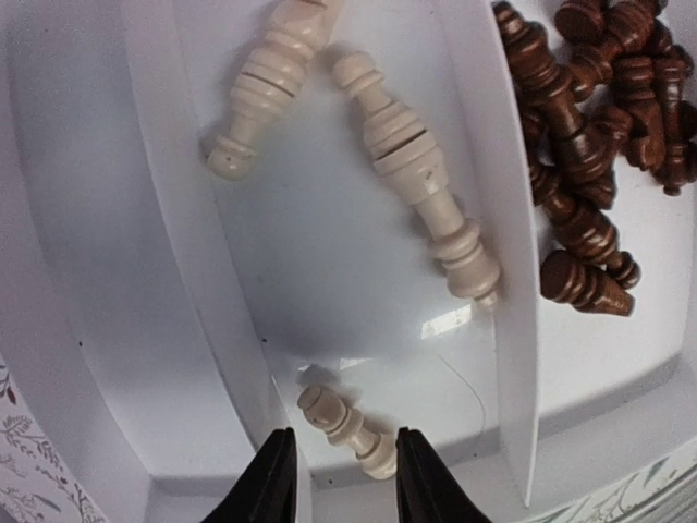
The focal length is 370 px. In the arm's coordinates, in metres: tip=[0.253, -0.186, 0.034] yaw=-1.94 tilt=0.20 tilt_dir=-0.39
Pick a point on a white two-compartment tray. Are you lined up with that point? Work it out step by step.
White two-compartment tray: at (211, 294)
Going straight down, the gripper lands at: (346, 393)
Gap right in the picture ≈ -0.035 m
Gap up in the picture ≈ 0.040 m
Picture right, in the arm's axes = (cos(yaw), sin(yaw)) = (cos(-1.94), sin(-1.94)) = (-0.361, -0.933)
Picture up, in the arm's axes = (-sin(yaw), cos(yaw)) = (0.933, -0.361)
Move = gap right × picture right + gap up × picture up = -0.035 × (-0.361, -0.933) + 0.040 × (0.933, -0.361) = (0.050, 0.018) m
Target = tip + move = (0.253, -0.186) + (0.050, 0.018) = (0.303, -0.168) m
Length of the move = √(0.050² + 0.018²) = 0.053 m
Lined up (within 0.02 m)? 0.053 ≥ 0.02, so no
